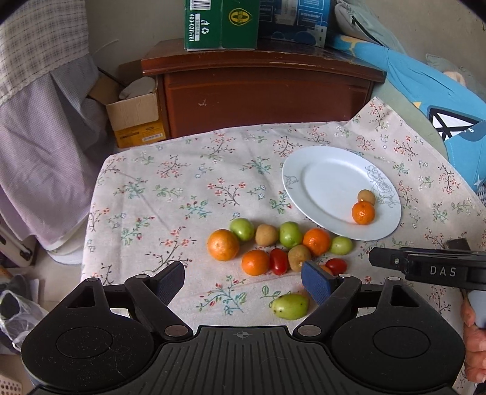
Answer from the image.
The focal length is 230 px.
Which is nearest the camera out of the green fruit @ (289,306) and the green box? Answer in a sentence. It's the green fruit.
Can I get the width of the orange @ (223,244)? Answer in a sentence. It measures about 35 mm.
Need to know the nearer one: the floral cloth or the orange @ (223,244). Tell me briefly. The orange, it seems.
